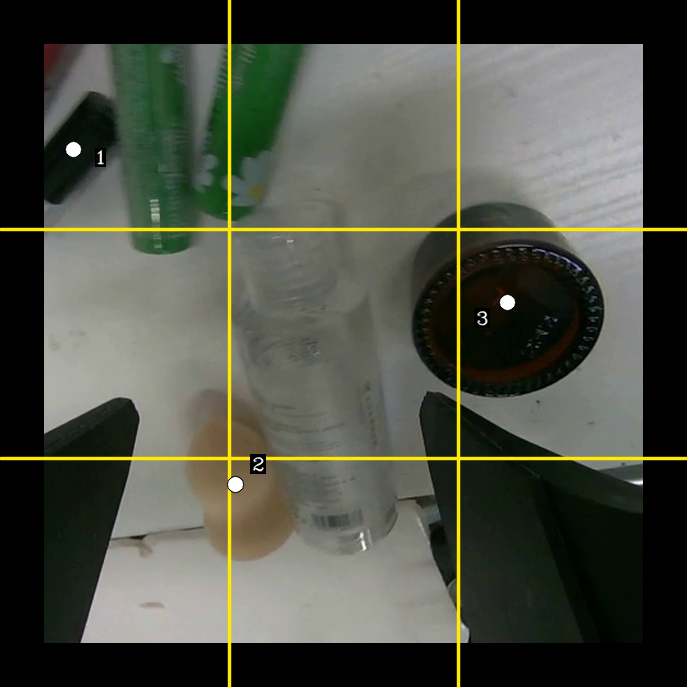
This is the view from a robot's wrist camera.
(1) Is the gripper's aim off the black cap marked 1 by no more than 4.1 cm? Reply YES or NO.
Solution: NO
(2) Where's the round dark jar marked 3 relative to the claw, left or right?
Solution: right
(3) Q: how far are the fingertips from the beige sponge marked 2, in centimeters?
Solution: 5.3
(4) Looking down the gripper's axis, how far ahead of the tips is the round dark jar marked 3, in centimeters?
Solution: 0.7
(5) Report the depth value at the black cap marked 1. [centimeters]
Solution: 14.4
